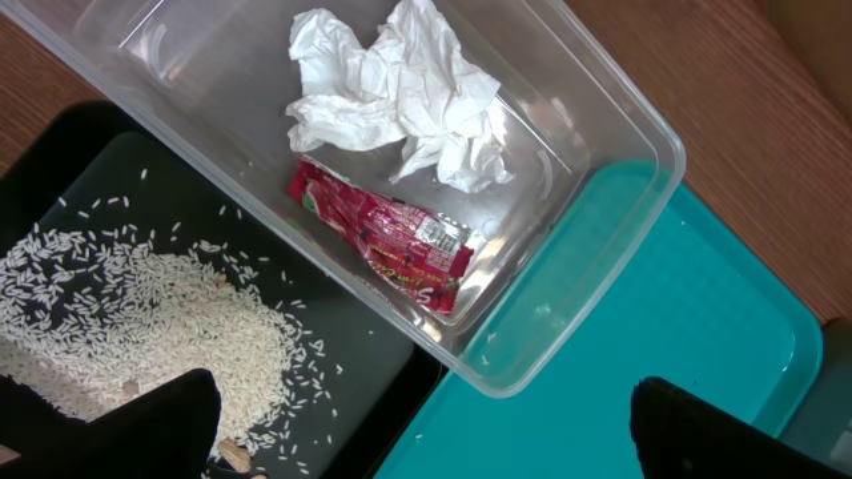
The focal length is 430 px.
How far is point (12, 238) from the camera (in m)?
0.264
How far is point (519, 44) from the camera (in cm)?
28.8
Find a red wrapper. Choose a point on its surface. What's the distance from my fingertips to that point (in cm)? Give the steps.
Where the fingertips would meet: at (423, 394), depth ~ 9.5 cm
Red wrapper: at (409, 241), depth ~ 30.6 cm
Forward = object depth - fingertip depth = 30.6 - 9.5 = 21.1 cm
Right of the fingertips ~ -1.2 cm
Down from the fingertips ~ -3.4 cm
Straight-line distance = sqrt(forward**2 + right**2 + down**2) = sqrt(21.1**2 + (-1.2)**2 + (-3.4)**2) = 21.4 cm
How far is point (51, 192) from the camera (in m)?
0.265
